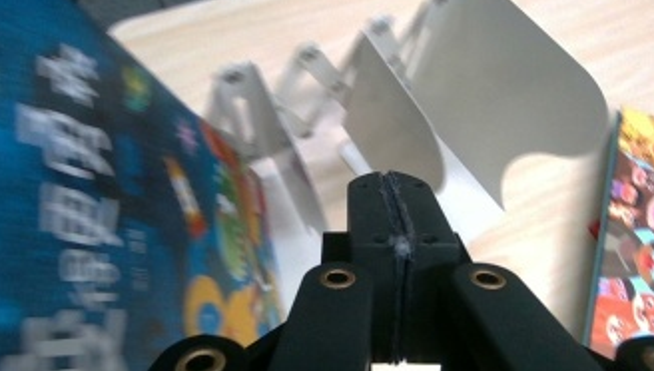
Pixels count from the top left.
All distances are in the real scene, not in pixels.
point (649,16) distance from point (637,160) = 21.1 centimeters
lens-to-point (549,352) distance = 5.5 centimeters
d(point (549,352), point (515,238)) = 34.7 centimeters
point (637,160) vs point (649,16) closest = Point (637,160)
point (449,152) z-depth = 39.7 centimeters
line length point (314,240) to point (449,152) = 14.9 centimeters
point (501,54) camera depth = 27.4 centimeters
